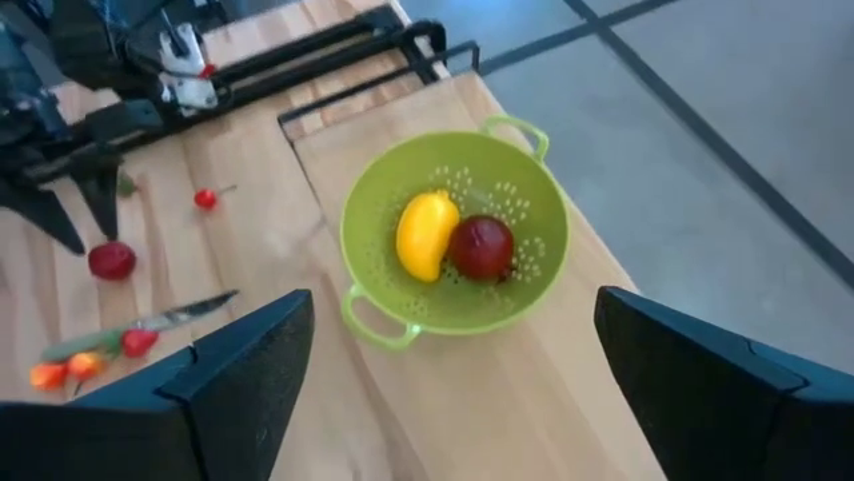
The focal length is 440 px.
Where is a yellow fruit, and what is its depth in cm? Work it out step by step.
Pixel: (431, 213)
Edges: (410, 273), (440, 191)
Size in the image = √((440 - 410)² + (273 - 191)²) = 87 px
Physical size ≈ 6.6 cm
Depth = focal length × physical size / size in the image = 440 × 6.6 / 87 = 33.4 cm
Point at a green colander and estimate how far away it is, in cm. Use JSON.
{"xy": [497, 179], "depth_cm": 33.6}
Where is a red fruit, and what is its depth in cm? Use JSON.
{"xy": [111, 255], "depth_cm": 49.9}
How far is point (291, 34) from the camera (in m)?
0.698
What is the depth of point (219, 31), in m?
0.711
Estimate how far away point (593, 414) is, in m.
0.295
